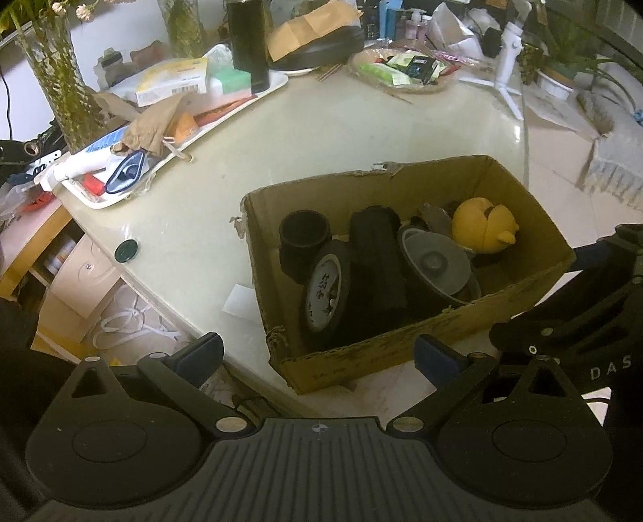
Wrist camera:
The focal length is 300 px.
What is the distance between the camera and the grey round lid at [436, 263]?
Close to 8.2 in.
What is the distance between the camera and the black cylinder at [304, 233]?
Close to 8.7 in.
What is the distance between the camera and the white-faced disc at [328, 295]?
Close to 6.9 in.
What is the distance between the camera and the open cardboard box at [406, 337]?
Close to 6.3 in.
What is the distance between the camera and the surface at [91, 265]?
Close to 23.6 in.
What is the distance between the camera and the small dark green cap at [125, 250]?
Close to 10.8 in.
